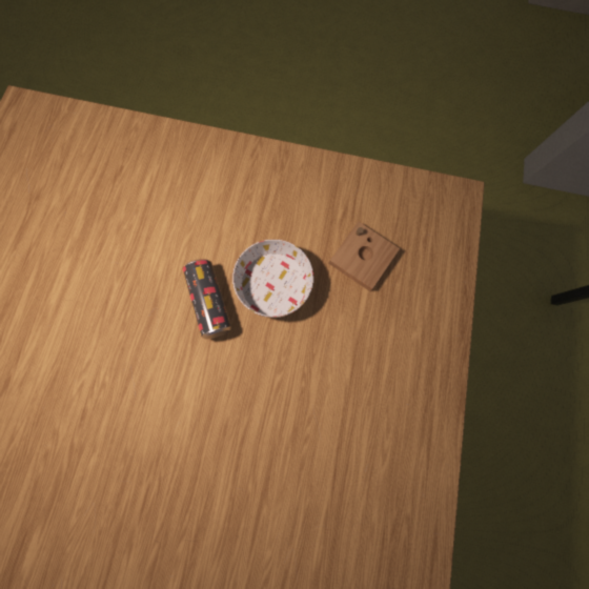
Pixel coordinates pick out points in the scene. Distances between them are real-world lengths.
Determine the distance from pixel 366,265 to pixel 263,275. 192 mm
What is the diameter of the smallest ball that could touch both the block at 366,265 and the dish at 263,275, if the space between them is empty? 46 mm
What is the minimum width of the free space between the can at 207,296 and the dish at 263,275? 28 mm
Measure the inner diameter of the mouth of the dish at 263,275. 136 mm
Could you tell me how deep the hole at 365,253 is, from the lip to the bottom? 16 mm
